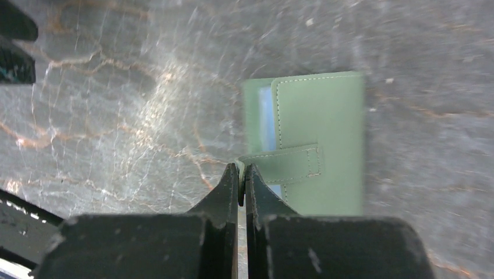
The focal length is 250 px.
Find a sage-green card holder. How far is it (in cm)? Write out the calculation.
Position in the image: (311, 163)
Edge pixels: (247, 141), (363, 143)
Apparent size = √((363 - 247)² + (143 - 141)²) = 116 px
Real size ≈ 8.8 cm
Depth = focal length × real size / apparent size = 250 × 8.8 / 116 = 19.0 cm
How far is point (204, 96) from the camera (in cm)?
18.6
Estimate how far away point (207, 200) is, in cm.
9.1
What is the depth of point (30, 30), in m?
0.15
